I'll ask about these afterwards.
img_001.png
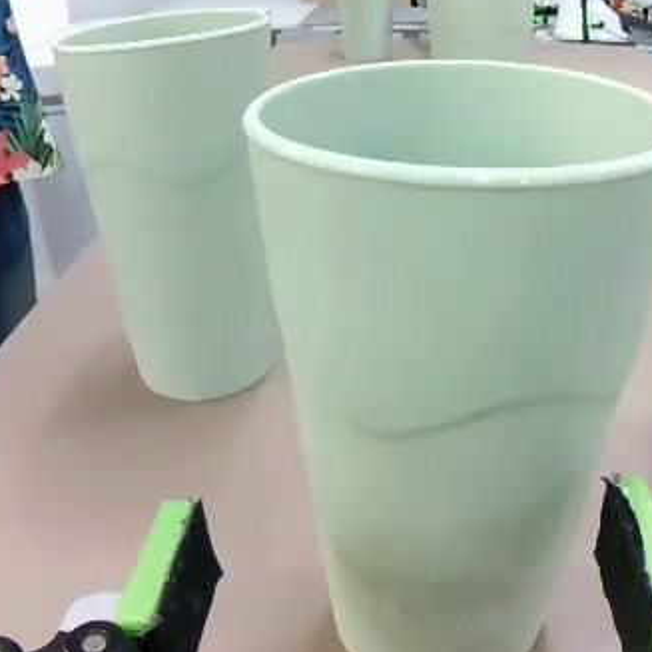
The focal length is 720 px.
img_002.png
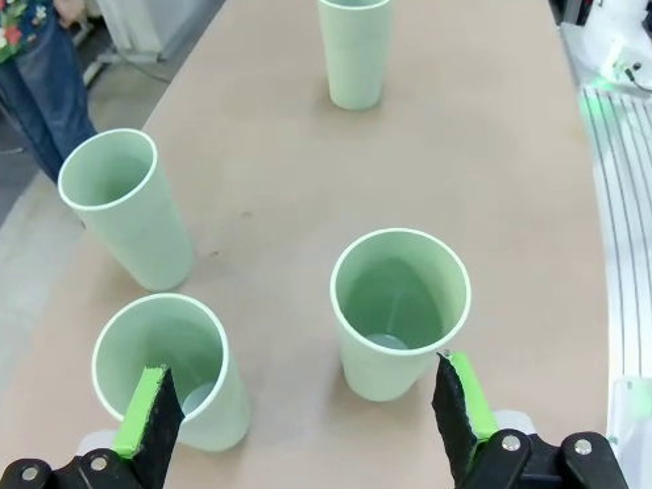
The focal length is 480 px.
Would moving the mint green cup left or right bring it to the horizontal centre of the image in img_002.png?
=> Right.
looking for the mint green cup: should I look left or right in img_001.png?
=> Right.
